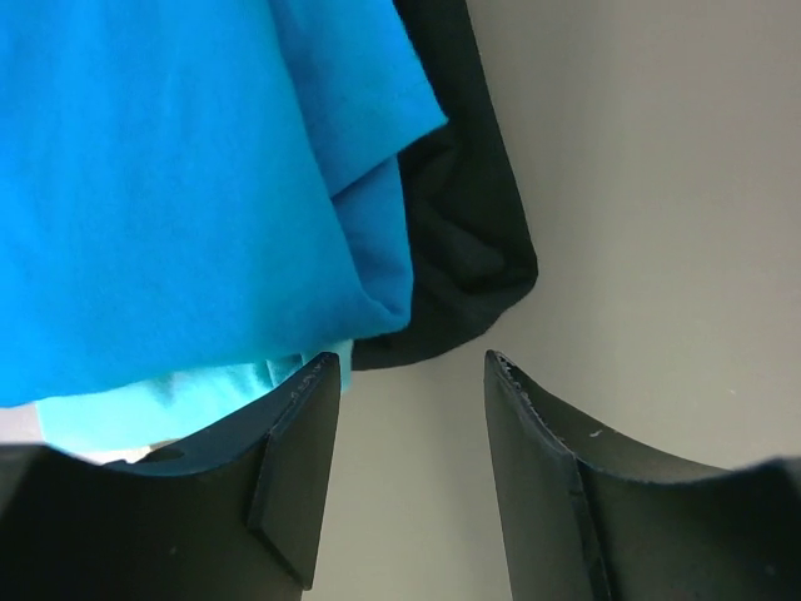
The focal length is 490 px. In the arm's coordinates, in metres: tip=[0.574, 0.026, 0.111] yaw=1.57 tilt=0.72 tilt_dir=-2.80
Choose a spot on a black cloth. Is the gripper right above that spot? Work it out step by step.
Black cloth: pixel (469, 251)
Spot straight below the gripper: (440, 332)
Error right in the picture ≈ 0.010 m
Error up in the picture ≈ 0.030 m
Picture right, in the arm's axes = (cos(yaw), sin(yaw)) = (cos(1.57), sin(1.57)) = (0.001, 1.000)
Picture up, in the arm's axes = (-sin(yaw), cos(yaw)) = (-1.000, 0.001)
Move = error right * picture right + error up * picture up = 0.010 * (0.001, 1.000) + 0.030 * (-1.000, 0.001) = (-0.030, 0.010) m
Target = tip + move = (0.574, 0.026) + (-0.030, 0.010) = (0.544, 0.036) m
Length of the move = sqrt((-0.030)^2 + 0.010^2) = 0.032 m
Lined up (within 0.02 m)? 0.032 >= 0.02, so no
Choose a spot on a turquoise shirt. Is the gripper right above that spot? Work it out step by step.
Turquoise shirt: pixel (150, 413)
Spot straight below the gripper: (440, 332)
Error right in the picture ≈ -0.111 m
Error up in the picture ≈ -0.033 m
Picture right, in the arm's axes = (cos(yaw), sin(yaw)) = (cos(1.57), sin(1.57)) = (0.001, 1.000)
Picture up, in the arm's axes = (-sin(yaw), cos(yaw)) = (-1.000, 0.001)
Move = error right * picture right + error up * picture up = -0.111 * (0.001, 1.000) + (-0.033) * (-1.000, 0.001) = (0.033, -0.111) m
Target = tip + move = (0.574, 0.026) + (0.033, -0.111) = (0.607, -0.085) m
Length of the move = sqrt(0.033^2 + (-0.111)^2) = 0.116 m
Lined up (within 0.02 m)? 0.116 >= 0.02, so no
